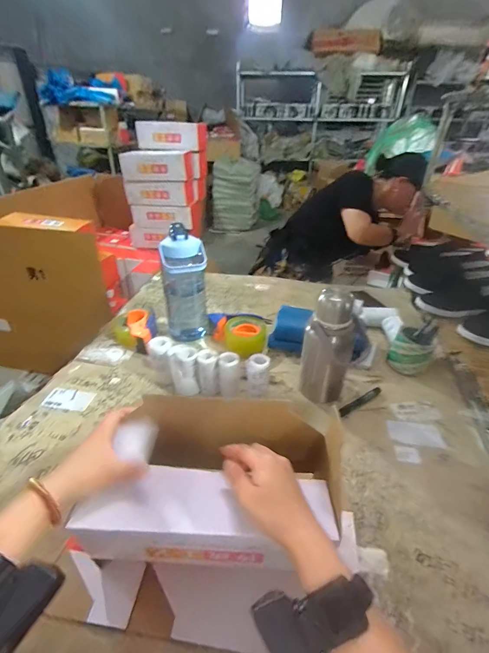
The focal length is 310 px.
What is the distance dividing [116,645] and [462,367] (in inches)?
32.97

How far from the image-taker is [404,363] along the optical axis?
751 mm

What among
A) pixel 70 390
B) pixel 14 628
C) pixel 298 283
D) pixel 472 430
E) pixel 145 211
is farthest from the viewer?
pixel 145 211

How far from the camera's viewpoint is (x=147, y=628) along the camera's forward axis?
390 millimetres

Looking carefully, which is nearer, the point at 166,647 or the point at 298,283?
the point at 166,647

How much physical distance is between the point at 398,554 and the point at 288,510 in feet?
0.939

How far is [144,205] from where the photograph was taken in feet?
5.045

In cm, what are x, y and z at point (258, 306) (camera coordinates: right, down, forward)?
(4.5, -6.6, 101.9)

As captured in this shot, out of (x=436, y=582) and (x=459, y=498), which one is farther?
(x=459, y=498)

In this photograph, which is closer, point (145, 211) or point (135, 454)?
point (135, 454)

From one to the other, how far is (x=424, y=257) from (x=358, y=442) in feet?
3.268

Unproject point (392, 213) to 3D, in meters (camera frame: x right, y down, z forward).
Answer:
(0.713, -0.544, 1.505)

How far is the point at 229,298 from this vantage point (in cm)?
105.5

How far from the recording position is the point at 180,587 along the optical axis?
15.92 inches

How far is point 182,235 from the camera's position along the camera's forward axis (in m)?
0.720

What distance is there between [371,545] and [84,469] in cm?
42.3

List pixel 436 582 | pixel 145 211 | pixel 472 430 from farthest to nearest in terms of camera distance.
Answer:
pixel 145 211, pixel 472 430, pixel 436 582

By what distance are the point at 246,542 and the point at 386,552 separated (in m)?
0.261

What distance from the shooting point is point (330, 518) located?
34.3cm

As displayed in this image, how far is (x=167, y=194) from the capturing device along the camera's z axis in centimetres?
148.7

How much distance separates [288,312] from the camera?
81.1 centimetres

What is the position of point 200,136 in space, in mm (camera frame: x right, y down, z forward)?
(-216, -933, 1533)

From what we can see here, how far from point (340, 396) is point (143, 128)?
1.454 metres
